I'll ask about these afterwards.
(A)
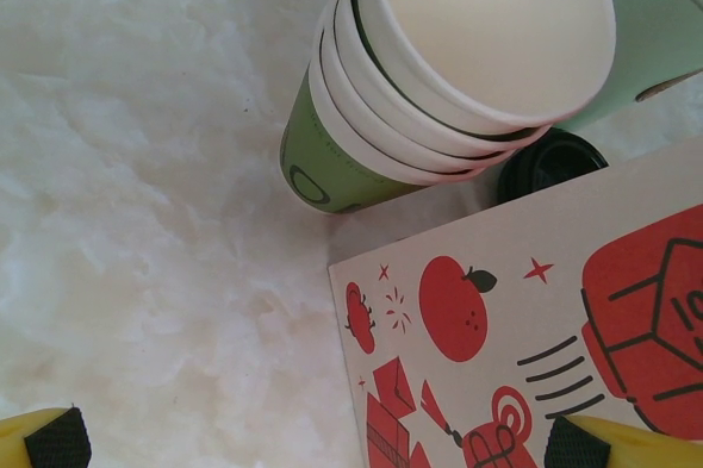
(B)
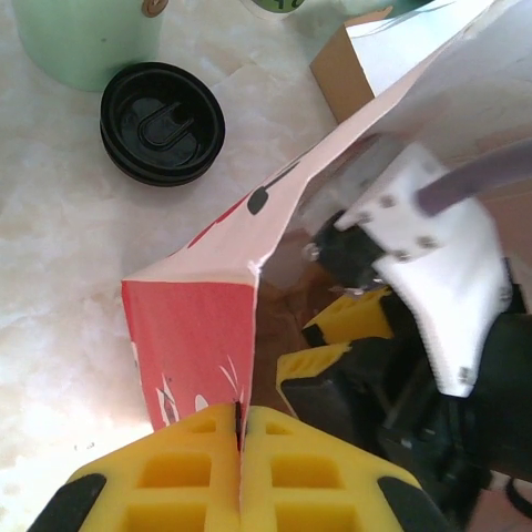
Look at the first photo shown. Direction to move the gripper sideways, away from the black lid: left.
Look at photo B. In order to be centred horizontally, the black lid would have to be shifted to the right.
